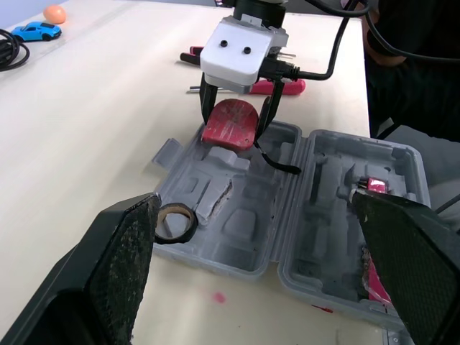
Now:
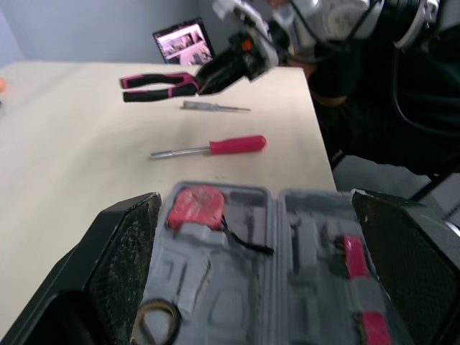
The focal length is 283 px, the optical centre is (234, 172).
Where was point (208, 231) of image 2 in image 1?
[234, 157]
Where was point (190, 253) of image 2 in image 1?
[215, 173]
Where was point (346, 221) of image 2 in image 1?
[374, 165]
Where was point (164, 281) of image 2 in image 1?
[188, 192]
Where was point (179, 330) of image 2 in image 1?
[194, 232]
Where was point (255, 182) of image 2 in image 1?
[288, 122]
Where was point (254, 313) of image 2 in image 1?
[264, 230]
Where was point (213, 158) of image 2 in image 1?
[249, 96]
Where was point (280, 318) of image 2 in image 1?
[288, 237]
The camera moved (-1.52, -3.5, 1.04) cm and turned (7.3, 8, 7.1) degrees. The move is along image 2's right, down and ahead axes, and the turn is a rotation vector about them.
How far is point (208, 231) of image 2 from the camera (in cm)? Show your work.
Match in image 1: (234, 157)
Lens distortion: small
With the camera's turn undone = (234, 157) rotated by (-7.3, -8, -7.1) degrees = (195, 196)
Shift in y = 196 - 231 = -35 px
Pixels from centre = 196 - 172 = 24 px
Depth = (focal length · move down - pixels from centre · move ahead) / shift = (283 · (-3.5) - 24 · 1.04) / (-35) = (-990.5 - 24.96) / (-35) = -1015.46 / (-35) = 29.0 cm
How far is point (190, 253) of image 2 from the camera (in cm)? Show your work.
Match in image 1: (215, 173)
Lens distortion: small
With the camera's turn undone = (215, 173) rotated by (-7.3, -8, -7.1) degrees = (177, 215)
Shift in y = 215 - 253 = -38 px
Pixels from centre = 215 - 172 = 43 px
Depth = (focal length · move down - pixels from centre · move ahead) / shift = (283 · (-3.5) - 43 · 1.04) / (-38) = (-990.5 - 44.72) / (-38) = -1035.22 / (-38) = 27.2 cm
